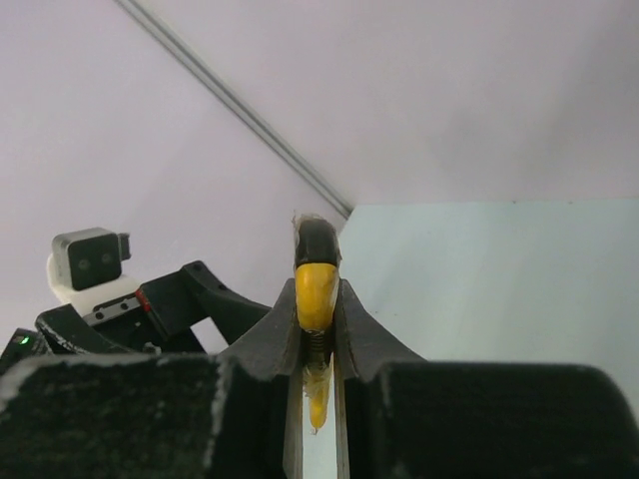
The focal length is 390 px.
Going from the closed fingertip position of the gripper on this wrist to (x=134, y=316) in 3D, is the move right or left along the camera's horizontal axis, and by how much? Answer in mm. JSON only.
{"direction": "left", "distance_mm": 150}

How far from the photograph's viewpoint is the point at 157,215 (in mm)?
800

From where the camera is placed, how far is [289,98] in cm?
77.2

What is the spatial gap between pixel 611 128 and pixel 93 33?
2.835ft

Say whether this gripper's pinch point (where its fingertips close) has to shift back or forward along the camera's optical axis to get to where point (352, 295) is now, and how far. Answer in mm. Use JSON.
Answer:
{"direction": "back", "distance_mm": 29}

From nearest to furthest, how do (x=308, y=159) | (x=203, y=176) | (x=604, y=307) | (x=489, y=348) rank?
1. (x=604, y=307)
2. (x=489, y=348)
3. (x=203, y=176)
4. (x=308, y=159)

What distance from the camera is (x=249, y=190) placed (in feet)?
3.03

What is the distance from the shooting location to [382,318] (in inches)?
30.33

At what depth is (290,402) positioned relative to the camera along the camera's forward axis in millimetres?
77

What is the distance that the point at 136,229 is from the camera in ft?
2.55

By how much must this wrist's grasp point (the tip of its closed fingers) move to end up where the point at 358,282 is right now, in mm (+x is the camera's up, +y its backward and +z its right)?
(-75, -729, 79)

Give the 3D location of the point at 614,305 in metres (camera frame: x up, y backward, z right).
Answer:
(-0.085, -0.510, 0.384)

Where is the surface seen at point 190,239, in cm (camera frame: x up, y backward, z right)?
(0.4, -84.5, -29.0)

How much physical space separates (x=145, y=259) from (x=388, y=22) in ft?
2.04

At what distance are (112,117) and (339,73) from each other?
17.60 inches

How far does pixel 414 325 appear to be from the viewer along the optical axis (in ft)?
2.33

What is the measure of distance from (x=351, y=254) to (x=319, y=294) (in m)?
0.86

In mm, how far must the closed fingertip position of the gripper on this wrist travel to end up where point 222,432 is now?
109

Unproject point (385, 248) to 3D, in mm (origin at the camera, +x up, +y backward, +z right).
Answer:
(-16, -883, 139)

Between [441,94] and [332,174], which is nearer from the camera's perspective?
[441,94]

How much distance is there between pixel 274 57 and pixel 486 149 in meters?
0.40

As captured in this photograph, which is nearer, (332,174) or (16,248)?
(16,248)

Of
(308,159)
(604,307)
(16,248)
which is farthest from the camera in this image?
(308,159)

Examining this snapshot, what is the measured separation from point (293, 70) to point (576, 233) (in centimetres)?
54.2

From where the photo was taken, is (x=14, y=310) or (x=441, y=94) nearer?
(x=441, y=94)

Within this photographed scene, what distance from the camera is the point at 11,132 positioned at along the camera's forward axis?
2.143 feet

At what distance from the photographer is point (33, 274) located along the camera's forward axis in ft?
2.23
